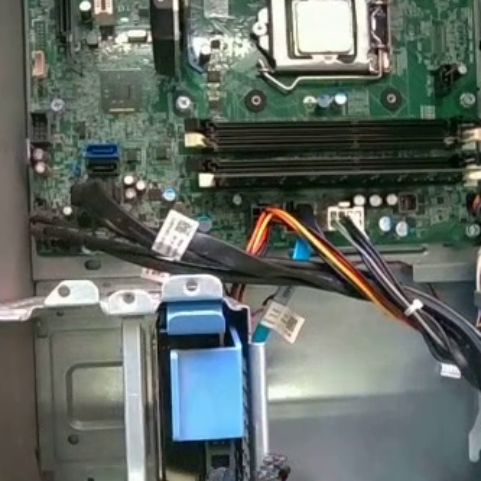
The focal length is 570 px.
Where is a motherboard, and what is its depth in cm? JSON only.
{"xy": [227, 67], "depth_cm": 30.6}
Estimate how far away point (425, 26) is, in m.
0.31
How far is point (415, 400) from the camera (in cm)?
33.2
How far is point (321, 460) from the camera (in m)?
0.33
